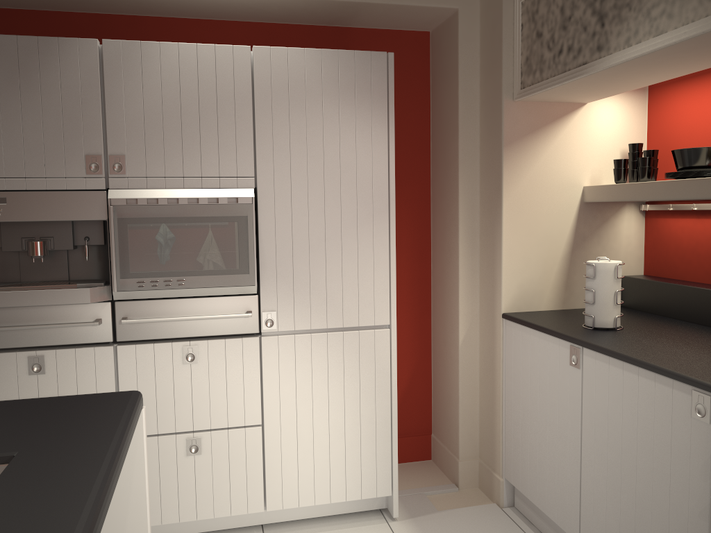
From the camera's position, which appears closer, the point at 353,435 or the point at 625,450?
the point at 625,450

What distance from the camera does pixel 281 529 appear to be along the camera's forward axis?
300 cm

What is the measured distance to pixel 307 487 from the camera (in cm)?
292

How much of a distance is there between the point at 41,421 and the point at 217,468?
1408 mm

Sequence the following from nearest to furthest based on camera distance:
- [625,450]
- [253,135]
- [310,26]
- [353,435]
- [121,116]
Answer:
[625,450] < [121,116] < [253,135] < [353,435] < [310,26]

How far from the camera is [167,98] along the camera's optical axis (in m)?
2.64

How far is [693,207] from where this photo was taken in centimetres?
289

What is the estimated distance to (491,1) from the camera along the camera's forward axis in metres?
3.12

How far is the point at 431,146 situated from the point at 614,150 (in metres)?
1.02

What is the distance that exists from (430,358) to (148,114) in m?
2.17

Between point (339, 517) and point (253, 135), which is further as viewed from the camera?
point (339, 517)

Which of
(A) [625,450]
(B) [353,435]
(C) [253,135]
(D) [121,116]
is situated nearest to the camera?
(A) [625,450]

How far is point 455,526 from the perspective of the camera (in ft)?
9.84

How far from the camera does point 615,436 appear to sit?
2281 mm

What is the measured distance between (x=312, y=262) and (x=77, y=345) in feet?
3.58

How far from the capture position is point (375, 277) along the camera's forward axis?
2.92m

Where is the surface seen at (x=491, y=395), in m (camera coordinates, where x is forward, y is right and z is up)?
(3.27, 0.72, -0.70)

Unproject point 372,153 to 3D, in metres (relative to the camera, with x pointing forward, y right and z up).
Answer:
(2.87, 0.08, 0.51)

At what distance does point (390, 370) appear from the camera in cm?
300

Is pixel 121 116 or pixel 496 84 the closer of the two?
pixel 121 116

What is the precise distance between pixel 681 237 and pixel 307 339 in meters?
1.90

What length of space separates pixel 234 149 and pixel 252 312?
735 mm

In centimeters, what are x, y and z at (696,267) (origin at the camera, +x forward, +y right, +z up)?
(294, 163, -2)
